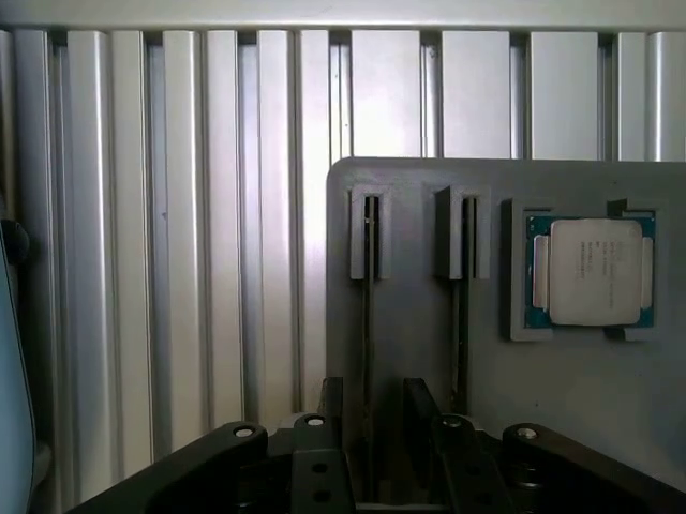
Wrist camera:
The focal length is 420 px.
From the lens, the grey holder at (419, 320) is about 17.7 centimeters away.
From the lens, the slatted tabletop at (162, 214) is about 18.0 centimeters away.
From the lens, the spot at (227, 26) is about 17.8 centimeters away.
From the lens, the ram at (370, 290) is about 16.4 centimeters away.
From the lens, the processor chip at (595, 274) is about 16.5 centimeters away.
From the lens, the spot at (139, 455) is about 17.9 centimeters away.
